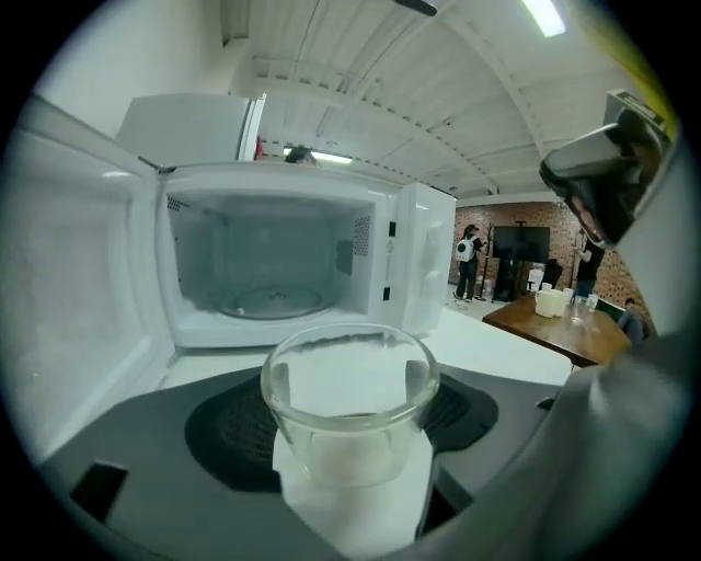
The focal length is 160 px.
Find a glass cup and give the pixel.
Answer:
(348,405)

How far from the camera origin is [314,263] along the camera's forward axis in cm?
44.4

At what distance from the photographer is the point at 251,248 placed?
1.221ft

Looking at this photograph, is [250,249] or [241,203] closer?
[241,203]

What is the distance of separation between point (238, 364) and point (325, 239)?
13.85 inches

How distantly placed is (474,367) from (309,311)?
0.926ft

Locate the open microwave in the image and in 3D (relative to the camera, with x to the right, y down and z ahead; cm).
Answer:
(274,258), at (-19.8, -5.6, 40.0)

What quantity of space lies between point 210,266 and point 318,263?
0.872 ft

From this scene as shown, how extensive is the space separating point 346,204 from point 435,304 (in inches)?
8.54

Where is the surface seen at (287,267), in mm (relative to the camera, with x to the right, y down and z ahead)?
(-169, -32, 418)

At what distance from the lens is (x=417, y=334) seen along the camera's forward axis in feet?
0.964

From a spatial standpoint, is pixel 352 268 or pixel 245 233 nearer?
pixel 352 268

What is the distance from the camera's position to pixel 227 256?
350mm

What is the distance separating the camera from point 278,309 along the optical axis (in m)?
0.266

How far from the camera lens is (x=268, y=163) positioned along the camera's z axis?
0.520ft

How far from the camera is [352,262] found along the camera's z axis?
0.306m

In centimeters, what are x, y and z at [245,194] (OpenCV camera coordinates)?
(-12.6, -10.2, 16.5)

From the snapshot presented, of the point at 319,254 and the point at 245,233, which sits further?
the point at 319,254

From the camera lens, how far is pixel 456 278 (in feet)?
14.792
